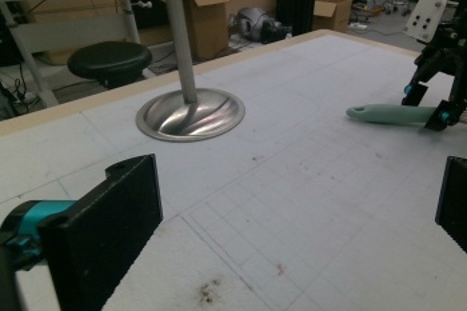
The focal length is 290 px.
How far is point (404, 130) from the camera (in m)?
0.39
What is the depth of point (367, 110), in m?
0.39
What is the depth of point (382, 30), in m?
3.16
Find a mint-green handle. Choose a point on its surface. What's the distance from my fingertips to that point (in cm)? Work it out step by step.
Where the fingertips would meet: at (294, 169), depth ≈ 11.4 cm
Mint-green handle: at (376, 114), depth ≈ 38.9 cm
Forward = object depth - fingertip depth = 38.9 - 11.4 = 27.5 cm
Right of the fingertips ≈ 13.5 cm
Down from the fingertips ≈ -5.7 cm
Distance = √(forward² + right² + down²) = √(27.5² + 13.5² + (-5.7)²) = 31.2 cm
